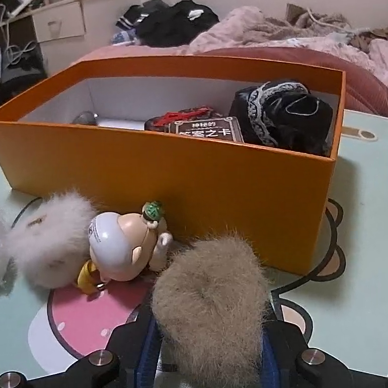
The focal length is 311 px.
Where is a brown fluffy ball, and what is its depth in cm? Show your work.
Pixel: (211, 310)
Endpoints: (164, 336), (269, 295)
Size in the image = sqrt((269 - 164)**2 + (336 - 295)**2) = 113 px
Physical size ~ 3.6 cm
Depth = focal length * physical size / size in the image = 311 * 3.6 / 113 = 9.9 cm
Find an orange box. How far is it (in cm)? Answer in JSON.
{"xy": [165, 173], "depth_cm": 13.2}
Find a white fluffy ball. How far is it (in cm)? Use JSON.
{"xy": [52, 241], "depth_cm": 13.5}
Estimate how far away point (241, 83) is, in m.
0.210
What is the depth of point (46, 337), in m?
0.130
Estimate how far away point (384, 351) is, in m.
0.109
